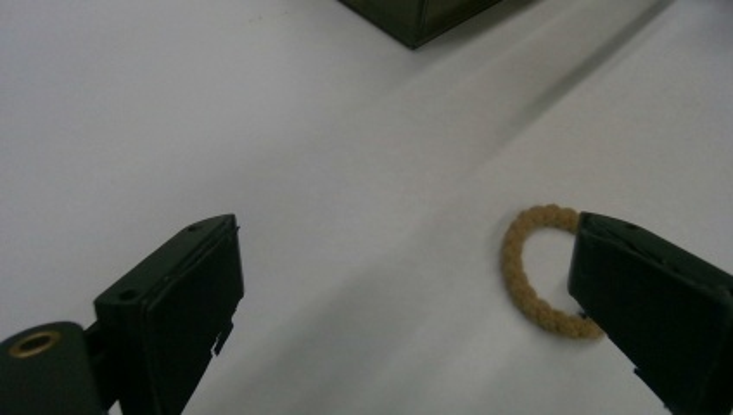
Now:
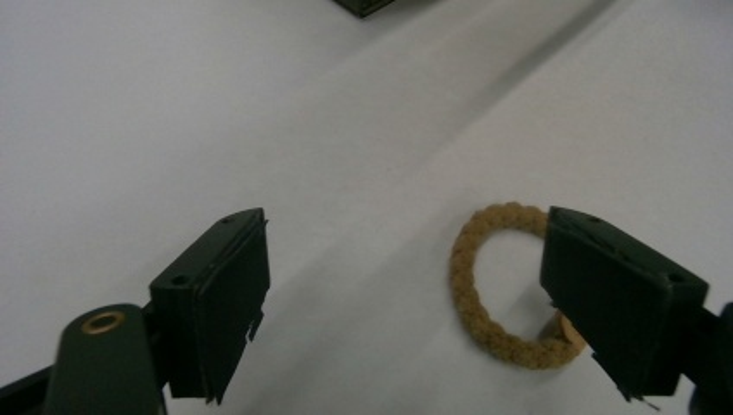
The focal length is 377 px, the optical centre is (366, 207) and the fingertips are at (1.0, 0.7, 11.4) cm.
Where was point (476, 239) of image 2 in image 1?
[523, 233]
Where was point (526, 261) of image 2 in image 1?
[565, 253]
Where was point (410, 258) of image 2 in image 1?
[466, 248]
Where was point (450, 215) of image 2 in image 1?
[498, 214]
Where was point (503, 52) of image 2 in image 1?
[537, 80]
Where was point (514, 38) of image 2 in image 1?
[545, 68]
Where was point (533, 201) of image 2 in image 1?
[568, 204]
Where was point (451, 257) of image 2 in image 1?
[502, 247]
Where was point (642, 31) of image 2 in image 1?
[658, 63]
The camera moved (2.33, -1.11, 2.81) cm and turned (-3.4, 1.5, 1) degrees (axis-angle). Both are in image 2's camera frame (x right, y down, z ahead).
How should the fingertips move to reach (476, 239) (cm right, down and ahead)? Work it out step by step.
Same point in image 1: (523, 233)
Lens distortion: small
Corrected for the turn = (523, 233) rotated by (3.4, -1.5, -1) degrees = (511, 208)
Disparity in x = 511 - 476 = 35 px
Pixels from centre = 511 - 366 = 145 px
Depth = (focal length * move right - pixels from centre * move ahead) / disparity = (377 * 2.33 - 145 * 2.81) / 35 = (878.41 - 407.45) / 35 = 470.96 / 35 = 13.5 cm
Right of the camera = (x - centre x) * depth / focal length = (476 - 366) * 13.5 / 377 = 3.9 cm
Down from the camera = (y - centre y) * depth / focal length = (239 - 207) * 13.5 / 377 = 1.1 cm
From the fingertips = (right, down, depth) - fingertips = (3.9, 1.1, 13.5) - (1.0, 0.7, 11.4) = (2.9, 0.4, 2.1) cm
Would the fingertips close on that exact spot? no
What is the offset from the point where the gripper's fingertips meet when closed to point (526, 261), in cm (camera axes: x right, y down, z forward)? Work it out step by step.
Same point in image 1: (565, 253)
Lens distortion: small
Corrected for the turn = (565, 253) rotated by (3.4, -1.5, -1) degrees = (552, 227)
Disparity in y = 227 - 261 = -34 px
Pixels from centre = 227 - 207 = 20 px
Depth = (focal length * move down - pixels from centre * move ahead) / disparity = (377 * (-1.11) - 20 * 2.81) / (-34) = (-418.47 - 56.2) / (-34) = -474.67 / (-34) = 14.0 cm
Right of the camera = (x - centre x) * depth / focal length = (526 - 366) * 14.0 / 377 = 5.9 cm
Down from the camera = (y - centre y) * depth / focal length = (261 - 207) * 14.0 / 377 = 2.0 cm
From the fingertips = (right, down, depth) - fingertips = (5.9, 2.0, 14.0) - (1.0, 0.7, 11.4) = (4.9, 1.3, 2.6) cm
Would the fingertips close on that exact spot? no
